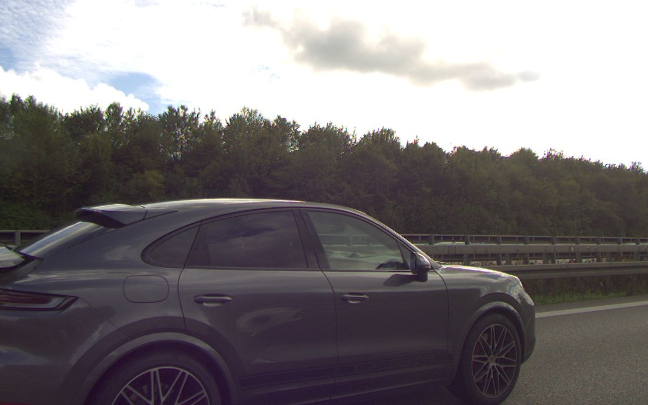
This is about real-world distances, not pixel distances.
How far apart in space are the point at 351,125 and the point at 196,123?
25698mm

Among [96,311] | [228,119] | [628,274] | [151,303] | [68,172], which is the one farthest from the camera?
[228,119]

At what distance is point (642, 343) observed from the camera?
6915 millimetres

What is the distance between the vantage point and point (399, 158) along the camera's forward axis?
76.0 metres

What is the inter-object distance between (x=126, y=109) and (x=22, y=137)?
19.4m

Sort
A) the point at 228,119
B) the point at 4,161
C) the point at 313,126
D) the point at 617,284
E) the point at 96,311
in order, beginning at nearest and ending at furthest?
the point at 96,311 → the point at 617,284 → the point at 4,161 → the point at 228,119 → the point at 313,126

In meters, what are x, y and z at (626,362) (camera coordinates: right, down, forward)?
(3.47, 1.78, 6.07)

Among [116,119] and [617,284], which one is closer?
[617,284]

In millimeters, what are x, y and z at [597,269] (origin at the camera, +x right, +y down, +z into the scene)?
(6526, 1556, 12652)

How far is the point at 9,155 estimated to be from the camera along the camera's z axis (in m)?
50.4

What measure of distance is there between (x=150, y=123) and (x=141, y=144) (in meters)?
2.91

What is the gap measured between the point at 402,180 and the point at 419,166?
3475mm

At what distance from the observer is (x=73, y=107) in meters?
66.2

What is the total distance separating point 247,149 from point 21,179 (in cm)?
2649

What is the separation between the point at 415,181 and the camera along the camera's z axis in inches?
3013

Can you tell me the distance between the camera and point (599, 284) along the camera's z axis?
44.0 feet

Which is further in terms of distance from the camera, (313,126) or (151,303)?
(313,126)

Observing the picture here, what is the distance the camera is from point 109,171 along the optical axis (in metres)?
59.3

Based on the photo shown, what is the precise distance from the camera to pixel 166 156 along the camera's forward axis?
69528 millimetres

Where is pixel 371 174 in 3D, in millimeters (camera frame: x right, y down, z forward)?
(6879, -3890, 75391)

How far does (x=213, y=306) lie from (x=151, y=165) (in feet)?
203

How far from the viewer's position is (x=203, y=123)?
67.3m

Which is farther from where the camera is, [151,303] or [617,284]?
[617,284]
